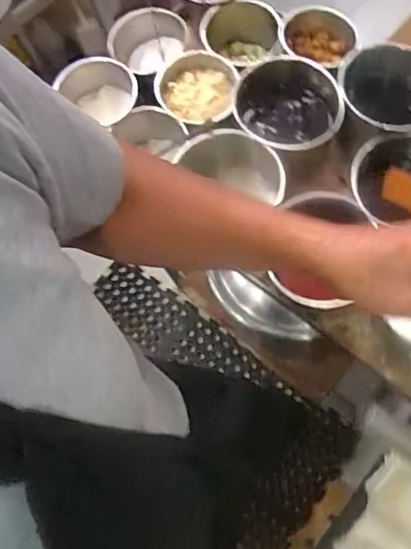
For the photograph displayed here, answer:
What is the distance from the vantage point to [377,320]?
0.68m

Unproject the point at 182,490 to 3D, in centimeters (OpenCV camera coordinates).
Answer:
(-5.0, 55.7, 130.4)

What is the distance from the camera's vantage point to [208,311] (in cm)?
131.5

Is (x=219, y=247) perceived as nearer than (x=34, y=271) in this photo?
No

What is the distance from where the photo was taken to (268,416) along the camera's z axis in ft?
4.28

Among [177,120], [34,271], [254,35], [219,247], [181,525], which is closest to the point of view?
[34,271]

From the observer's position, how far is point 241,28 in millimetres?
837

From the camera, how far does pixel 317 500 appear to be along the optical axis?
1183mm

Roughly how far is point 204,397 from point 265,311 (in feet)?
1.56

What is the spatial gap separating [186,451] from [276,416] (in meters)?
0.26

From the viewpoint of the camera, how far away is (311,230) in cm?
36.5

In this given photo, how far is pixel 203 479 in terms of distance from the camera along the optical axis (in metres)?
1.31

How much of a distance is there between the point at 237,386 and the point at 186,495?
302mm

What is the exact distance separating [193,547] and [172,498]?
130mm

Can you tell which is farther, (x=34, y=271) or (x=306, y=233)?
(x=306, y=233)

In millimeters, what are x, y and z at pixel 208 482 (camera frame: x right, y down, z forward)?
(17, 538, 1299)

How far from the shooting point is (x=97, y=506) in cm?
131.3

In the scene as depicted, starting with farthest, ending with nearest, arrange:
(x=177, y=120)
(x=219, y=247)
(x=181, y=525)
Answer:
(x=181, y=525)
(x=177, y=120)
(x=219, y=247)

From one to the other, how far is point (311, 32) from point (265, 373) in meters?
0.82

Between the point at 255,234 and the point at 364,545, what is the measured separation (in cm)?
37.7

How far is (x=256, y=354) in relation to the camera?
4.346ft

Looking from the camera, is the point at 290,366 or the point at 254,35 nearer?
the point at 254,35

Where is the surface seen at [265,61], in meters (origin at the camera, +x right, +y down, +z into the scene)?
(0.094, -0.304, 0.751)
